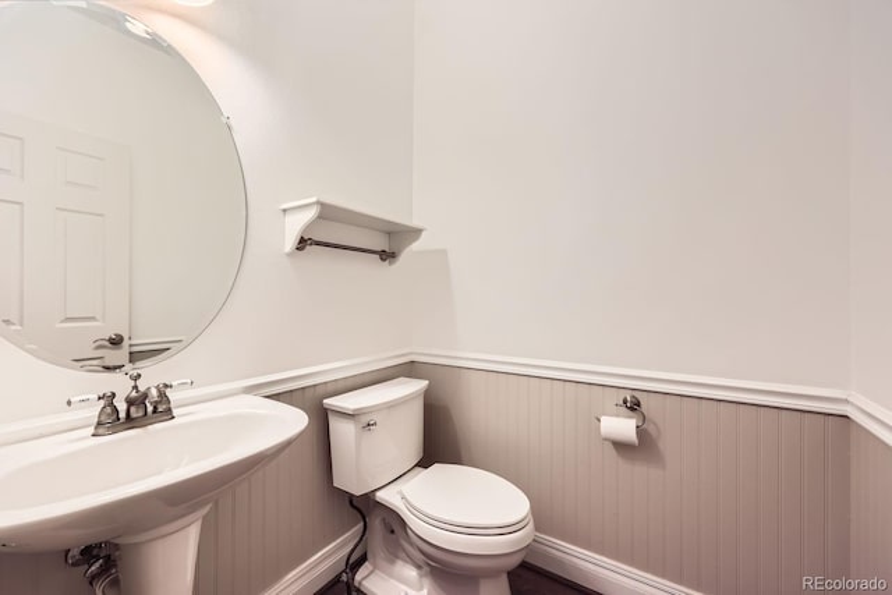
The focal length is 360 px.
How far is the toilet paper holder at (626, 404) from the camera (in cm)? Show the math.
Edges: (595, 417), (645, 423)
True size ≈ 18.4 cm
Size in pixels = √((645 − 595)² + (423 − 417)²) = 50 px
Depth = focal length × true size / size in pixels = 360 × 18.4 / 50 = 132.5 cm
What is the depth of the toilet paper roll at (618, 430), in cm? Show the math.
Edges: (600, 430), (637, 430)
True size ≈ 13.5 cm
Size in pixels = 637 − 600 = 37 px
Depth = focal length × true size / size in pixels = 360 × 13.5 / 37 = 131.4 cm
